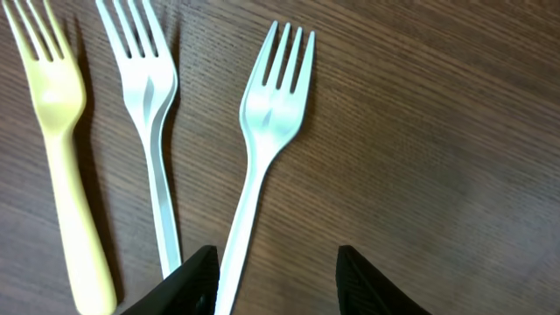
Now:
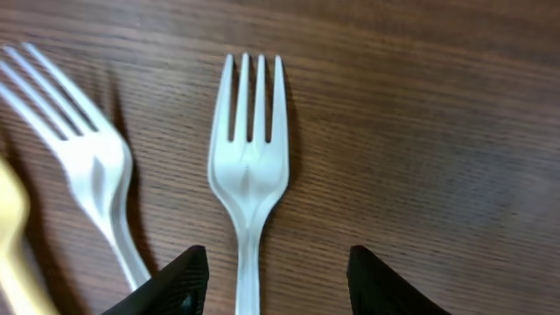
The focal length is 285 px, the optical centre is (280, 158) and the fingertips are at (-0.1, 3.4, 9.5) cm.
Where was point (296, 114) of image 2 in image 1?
[316, 80]
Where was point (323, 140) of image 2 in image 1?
[332, 106]
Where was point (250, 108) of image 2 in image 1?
[283, 67]
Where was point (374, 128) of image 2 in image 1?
[374, 106]
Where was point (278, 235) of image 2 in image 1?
[278, 176]
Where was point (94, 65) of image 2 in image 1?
[167, 4]
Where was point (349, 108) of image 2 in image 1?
[359, 86]
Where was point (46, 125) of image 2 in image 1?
[120, 42]
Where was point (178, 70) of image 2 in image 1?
[232, 24]
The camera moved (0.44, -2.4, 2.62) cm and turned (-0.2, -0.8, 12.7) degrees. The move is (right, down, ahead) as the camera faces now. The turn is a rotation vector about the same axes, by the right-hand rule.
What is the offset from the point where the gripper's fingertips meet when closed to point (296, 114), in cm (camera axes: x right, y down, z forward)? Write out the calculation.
Same point in image 1: (316, 80)
Lens distortion: small
With the camera's turn undone = (316, 80) rotated by (0.2, 0.8, -12.7) degrees = (302, 72)
Parallax in y = 72 − 114 = -42 px
Pixels from centre = 72 − 158 = -86 px
Depth = (focal length × move down − pixels from centre × move ahead) / parallax = (285 × (-2.4) − (-86) × 2.62) / (-42) = (-684 − (-225.32)) / (-42) = -458.68 / (-42) = 10.9 cm
Right of the camera = (x − centre x) × depth / focal length = (296 − 280) × 10.9 / 285 = 0.6 cm
Down from the camera = (y − centre y) × depth / focal length = (114 − 158) × 10.9 / 285 = -1.7 cm
Offset = (right, down, depth) − fingertips = (0.6, -1.7, 10.9) − (-0.1, 3.4, 9.5) = (0.7, -5.1, 1.4) cm
If I closed now, would that point be between the fingertips? no
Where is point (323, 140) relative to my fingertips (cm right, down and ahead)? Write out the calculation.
Same point in image 1: (332, 106)
Lens distortion: small
With the camera's turn undone = (332, 106) rotated by (0.2, 0.8, -12.7) degrees = (323, 94)
Parallax in y = 94 − 140 = -46 px
Pixels from centre = 94 − 158 = -64 px
Depth = (focal length × move down − pixels from centre × move ahead) / parallax = (285 × (-2.4) − (-64) × 2.62) / (-46) = (-684 − (-167.68)) / (-46) = -516.32 / (-46) = 11.2 cm
Right of the camera = (x − centre x) × depth / focal length = (323 − 280) × 11.2 / 285 = 1.7 cm
Down from the camera = (y − centre y) × depth / focal length = (140 − 158) × 11.2 / 285 = -0.7 cm
Offset = (right, down, depth) − fingertips = (1.7, -0.7, 11.2) − (-0.1, 3.4, 9.5) = (1.8, -4.1, 1.7) cm
If I closed now, would that point be between the fingertips? no
